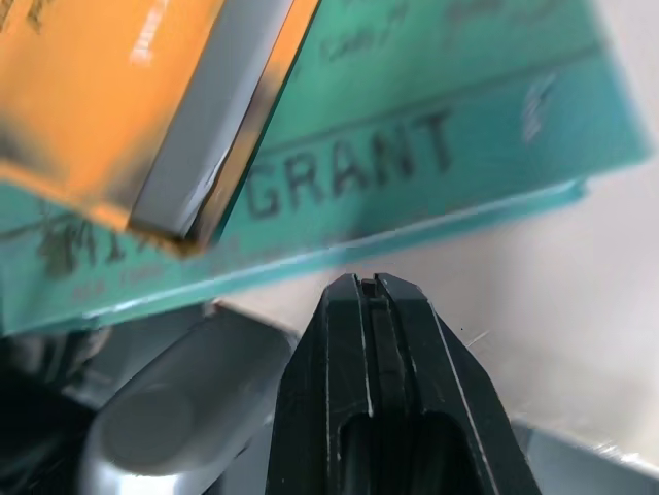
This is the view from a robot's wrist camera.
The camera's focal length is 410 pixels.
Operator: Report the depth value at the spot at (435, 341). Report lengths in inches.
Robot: 2.6 inches
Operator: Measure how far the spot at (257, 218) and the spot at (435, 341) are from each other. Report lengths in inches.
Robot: 3.0 inches
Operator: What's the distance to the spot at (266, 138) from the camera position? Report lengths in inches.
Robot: 5.1 inches
